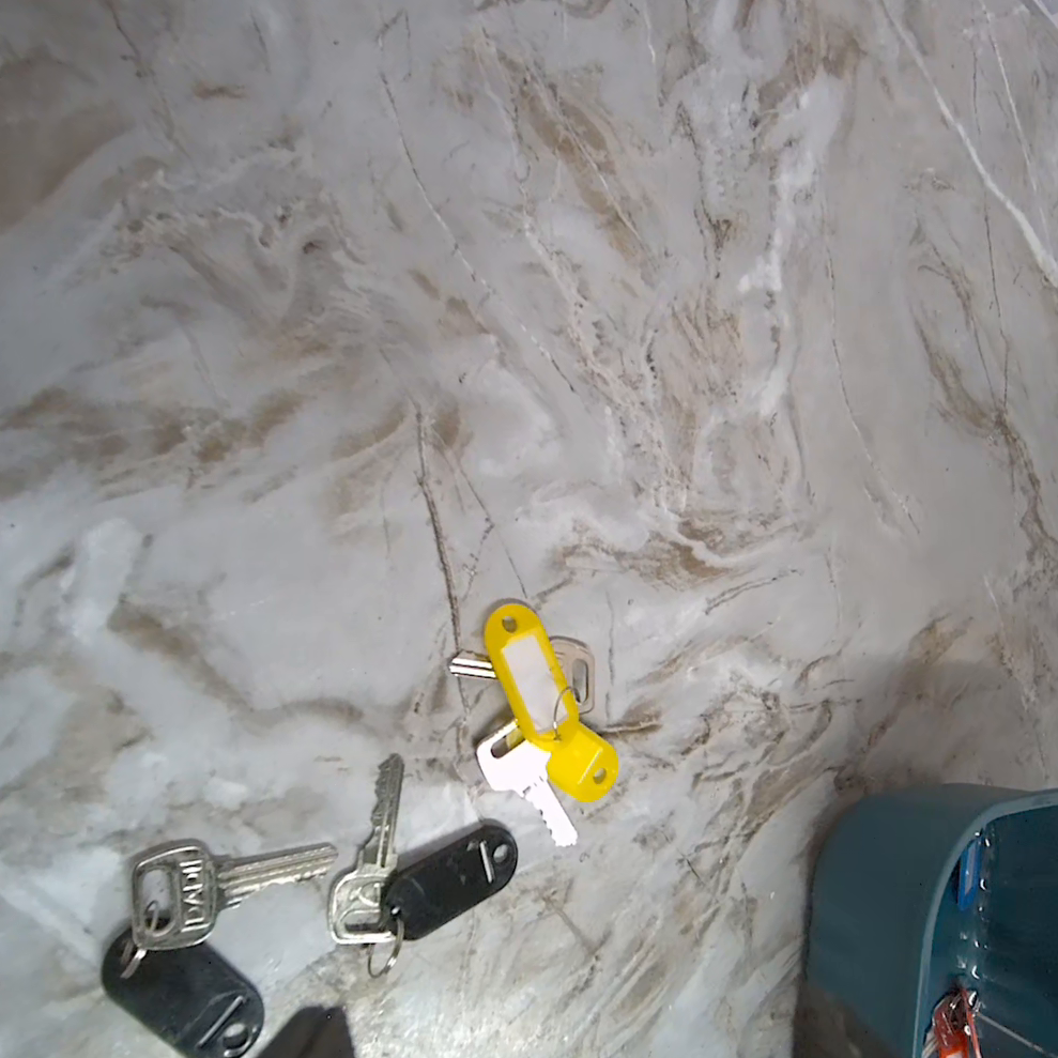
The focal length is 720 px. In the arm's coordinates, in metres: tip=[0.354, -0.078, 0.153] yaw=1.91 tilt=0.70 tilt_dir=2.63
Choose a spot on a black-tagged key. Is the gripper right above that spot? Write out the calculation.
Black-tagged key: pixel (442, 884)
Going straight down, the gripper lands at: (322, 800)
Offset right in the image ~ 0.036 m
Offset up in the image ~ -0.030 m
Image right, in the arm's axes = (cos(yaw), sin(yaw)) = (cos(1.91), sin(1.91)) = (-0.333, 0.943)
Image up, in the arm's axes = (-sin(yaw), cos(yaw)) = (-0.943, -0.333)
Move = offset right * image right + offset up * image up = 0.036 * (-0.333, 0.943) + (-0.030) * (-0.943, -0.333) = (0.016, 0.044) m
New position = tip + move = (0.354, -0.078) + (0.016, 0.044) = (0.370, -0.034) m
Distance to move = sqrt(0.016**2 + 0.044**2) = 0.047 m
Lined up (within 0.02 m)? 0.047 >= 0.02, so no
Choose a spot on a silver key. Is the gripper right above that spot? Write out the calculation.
Silver key: pixel (185, 884)
Going straight down, the gripper lands at: (322, 800)
Offset right in the image ~ -0.036 m
Offset up in the image ~ -0.017 m
Image right, in the arm's axes = (cos(yaw), sin(yaw)) = (cos(1.91), sin(1.91)) = (-0.333, 0.943)
Image up, in the arm's axes = (-sin(yaw), cos(yaw)) = (-0.943, -0.333)
Move = offset right * image right + offset up * image up = -0.036 * (-0.333, 0.943) + (-0.017) * (-0.943, -0.333) = (0.028, -0.028) m
New position = tip + move = (0.354, -0.078) + (0.028, -0.028) = (0.382, -0.106) m
Distance to move = sqrt(0.028**2 + (-0.028)**2) = 0.040 m
Lined up (within 0.02 m)? 0.040 >= 0.02, so no
